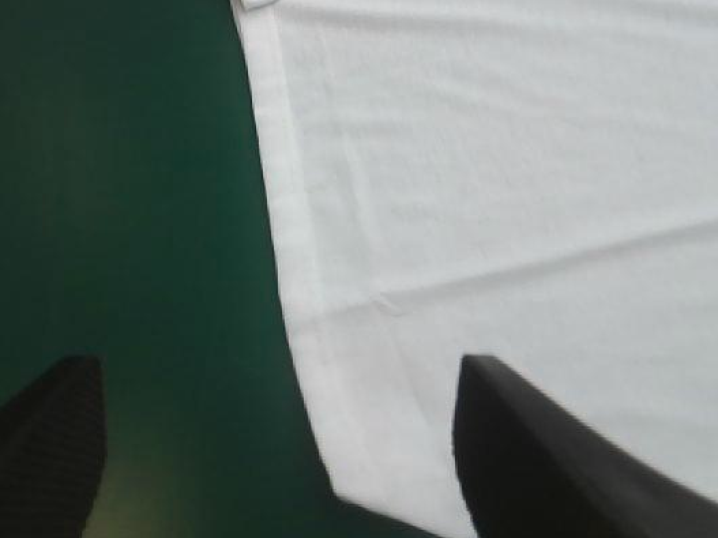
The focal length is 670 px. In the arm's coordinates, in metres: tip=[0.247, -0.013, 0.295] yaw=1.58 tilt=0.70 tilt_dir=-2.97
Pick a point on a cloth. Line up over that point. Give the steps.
Cloth: pixel (487, 105)
Going straight down, the gripper lands at: (347, 434)
Error right in the image ≈ 0.087 m
Error up in the image ≈ 0.170 m
Image right, in the arm's axes = (cos(yaw), sin(yaw)) = (cos(1.58), sin(1.58)) = (-0.009, 1.000)
Image up, in the arm's axes = (-sin(yaw), cos(yaw)) = (-1.000, -0.009)
Move = error right × image right + error up × image up = 0.087 × (-0.009, 1.000) + 0.170 × (-1.000, -0.009) = (-0.171, 0.085) m
Target = tip + move = (0.247, -0.013) + (-0.171, 0.085) = (0.076, 0.072) m
Length of the move = √((-0.171)² + 0.085²) = 0.191 m
Lined up to begin with (within 0.02 m)? 0.191 ≥ 0.02, so no
